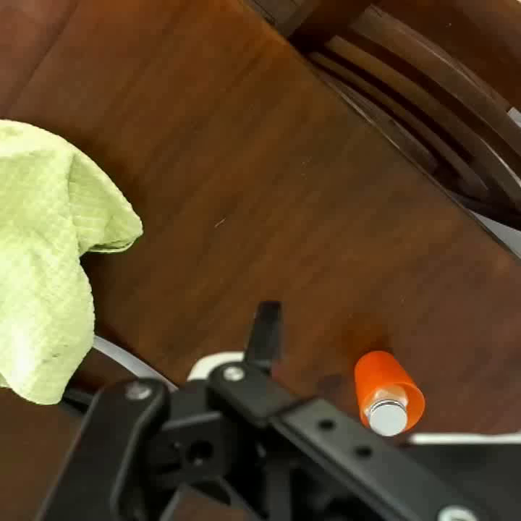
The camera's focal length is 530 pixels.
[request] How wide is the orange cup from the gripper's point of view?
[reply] 7.2 cm.
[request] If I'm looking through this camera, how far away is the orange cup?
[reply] 59.8 cm.
